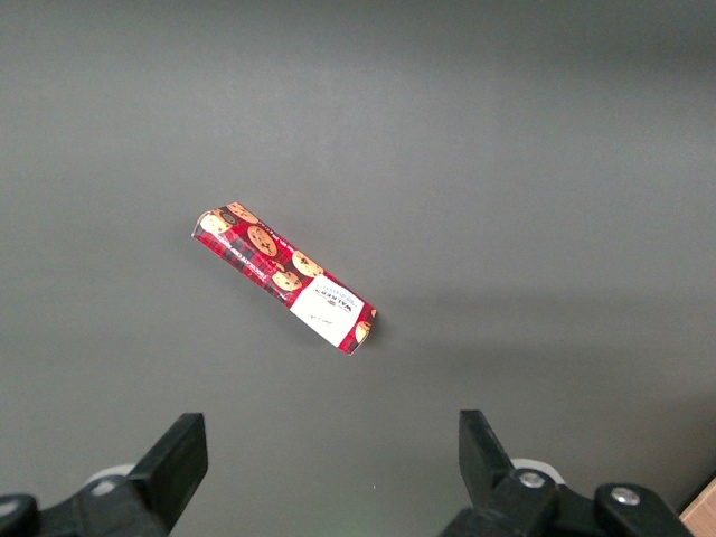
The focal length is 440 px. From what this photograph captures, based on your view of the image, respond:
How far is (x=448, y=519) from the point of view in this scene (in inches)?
27.46

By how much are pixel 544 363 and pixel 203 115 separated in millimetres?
551

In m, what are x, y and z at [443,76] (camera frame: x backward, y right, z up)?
(-0.514, 0.098, 0.235)

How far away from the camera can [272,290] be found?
516mm

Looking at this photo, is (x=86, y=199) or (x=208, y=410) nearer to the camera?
(x=86, y=199)

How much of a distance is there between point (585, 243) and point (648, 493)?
1.732ft

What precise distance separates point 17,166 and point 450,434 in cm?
68.5

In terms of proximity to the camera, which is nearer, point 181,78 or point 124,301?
point 181,78

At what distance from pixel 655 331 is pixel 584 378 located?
0.112 metres

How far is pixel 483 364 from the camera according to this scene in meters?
0.599

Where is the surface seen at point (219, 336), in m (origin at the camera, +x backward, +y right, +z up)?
(-0.587, -0.191, -0.084)

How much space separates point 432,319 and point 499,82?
12.04 inches

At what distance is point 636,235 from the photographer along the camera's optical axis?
0.558m

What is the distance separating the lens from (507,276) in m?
0.569

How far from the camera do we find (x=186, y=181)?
1.779 ft

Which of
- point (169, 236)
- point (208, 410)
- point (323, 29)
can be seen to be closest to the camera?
point (323, 29)

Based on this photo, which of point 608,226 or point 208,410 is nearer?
point 608,226

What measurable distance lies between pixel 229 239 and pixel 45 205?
0.257 metres

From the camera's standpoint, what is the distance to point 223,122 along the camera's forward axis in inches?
20.75

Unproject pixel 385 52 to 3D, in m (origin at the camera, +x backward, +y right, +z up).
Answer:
(-0.509, 0.029, 0.262)

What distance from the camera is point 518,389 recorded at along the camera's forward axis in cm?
60.9

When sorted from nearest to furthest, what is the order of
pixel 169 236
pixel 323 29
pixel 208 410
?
1. pixel 323 29
2. pixel 169 236
3. pixel 208 410

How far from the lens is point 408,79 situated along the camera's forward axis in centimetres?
51.6
